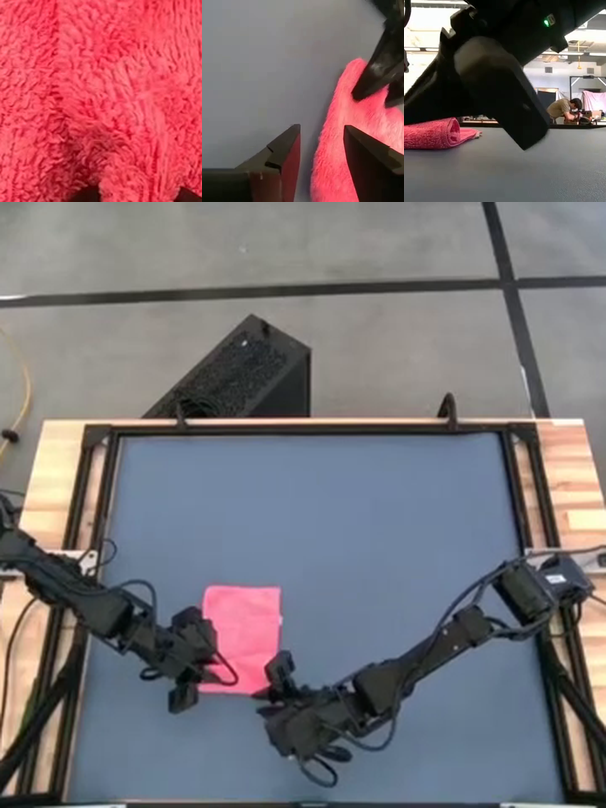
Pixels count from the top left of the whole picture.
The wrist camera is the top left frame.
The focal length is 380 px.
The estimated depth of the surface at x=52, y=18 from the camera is 11.7 centimetres.
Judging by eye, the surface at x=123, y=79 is 10.2 centimetres from the camera.
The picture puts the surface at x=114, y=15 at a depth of 11.1 centimetres.
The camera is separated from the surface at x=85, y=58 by 10.7 centimetres.
